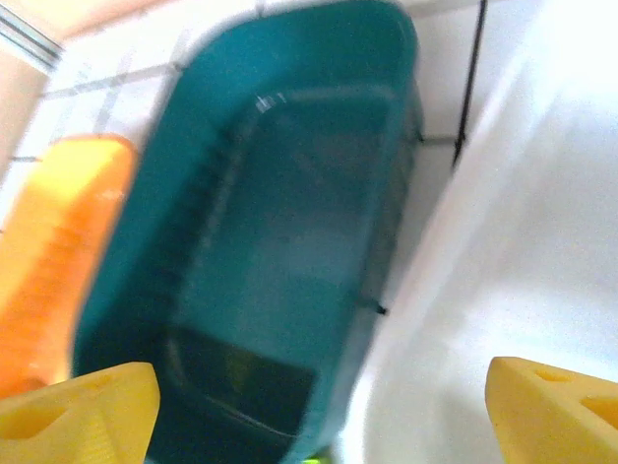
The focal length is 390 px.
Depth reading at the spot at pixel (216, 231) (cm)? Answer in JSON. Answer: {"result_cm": 27.8}
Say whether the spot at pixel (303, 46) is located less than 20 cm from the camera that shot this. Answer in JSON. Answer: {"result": false}
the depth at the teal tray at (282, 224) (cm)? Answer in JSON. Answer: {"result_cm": 25.2}
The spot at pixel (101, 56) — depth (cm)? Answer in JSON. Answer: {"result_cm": 49.9}
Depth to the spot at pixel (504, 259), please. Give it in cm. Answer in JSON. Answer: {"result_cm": 17.7}
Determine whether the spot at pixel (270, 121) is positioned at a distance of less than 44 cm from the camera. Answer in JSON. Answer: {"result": true}
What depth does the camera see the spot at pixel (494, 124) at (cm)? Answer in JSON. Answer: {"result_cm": 13.9}
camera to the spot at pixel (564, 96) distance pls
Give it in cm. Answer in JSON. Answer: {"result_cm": 17.7}
